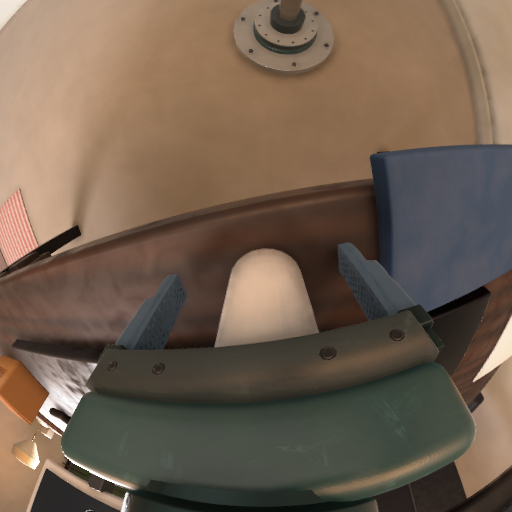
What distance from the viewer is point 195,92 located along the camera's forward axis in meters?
0.69

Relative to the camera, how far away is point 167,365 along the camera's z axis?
0.06 meters

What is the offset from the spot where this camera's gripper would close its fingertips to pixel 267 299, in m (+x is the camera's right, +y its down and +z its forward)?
(0.004, 0.010, -0.044)

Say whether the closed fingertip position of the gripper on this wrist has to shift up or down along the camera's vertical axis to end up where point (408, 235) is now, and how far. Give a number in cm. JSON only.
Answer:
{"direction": "up", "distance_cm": 2.5}

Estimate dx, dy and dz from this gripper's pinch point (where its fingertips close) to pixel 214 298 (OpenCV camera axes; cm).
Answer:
(-3.6, 2.4, 3.2)

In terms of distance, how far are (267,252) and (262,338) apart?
82mm

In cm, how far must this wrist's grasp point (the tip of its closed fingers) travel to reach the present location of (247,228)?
3.2

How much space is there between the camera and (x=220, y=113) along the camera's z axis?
0.73m

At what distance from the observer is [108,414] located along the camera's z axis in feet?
0.14

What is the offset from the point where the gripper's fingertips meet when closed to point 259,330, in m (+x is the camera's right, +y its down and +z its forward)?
(0.000, 0.019, -0.063)

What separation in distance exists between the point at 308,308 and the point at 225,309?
45 mm

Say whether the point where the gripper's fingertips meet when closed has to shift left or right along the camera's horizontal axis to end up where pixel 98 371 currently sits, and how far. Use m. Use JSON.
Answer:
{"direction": "left", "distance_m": 0.057}

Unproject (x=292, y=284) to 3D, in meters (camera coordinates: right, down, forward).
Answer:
(0.021, 0.016, 0.127)

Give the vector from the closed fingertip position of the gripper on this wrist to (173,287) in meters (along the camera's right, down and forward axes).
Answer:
(-0.056, 0.010, -0.010)

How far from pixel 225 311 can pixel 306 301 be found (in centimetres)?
4.5

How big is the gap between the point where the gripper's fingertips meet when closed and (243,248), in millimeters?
23

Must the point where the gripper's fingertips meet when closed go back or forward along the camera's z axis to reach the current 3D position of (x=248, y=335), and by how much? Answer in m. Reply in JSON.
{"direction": "back", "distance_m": 0.064}

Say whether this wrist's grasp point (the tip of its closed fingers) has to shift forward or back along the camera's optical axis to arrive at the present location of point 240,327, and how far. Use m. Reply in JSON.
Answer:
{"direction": "back", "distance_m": 0.058}

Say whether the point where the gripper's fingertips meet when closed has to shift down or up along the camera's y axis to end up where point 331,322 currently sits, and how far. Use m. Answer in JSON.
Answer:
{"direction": "down", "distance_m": 0.050}

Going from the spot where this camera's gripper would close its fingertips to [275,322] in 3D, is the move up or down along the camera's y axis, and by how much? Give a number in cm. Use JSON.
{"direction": "down", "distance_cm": 1.7}
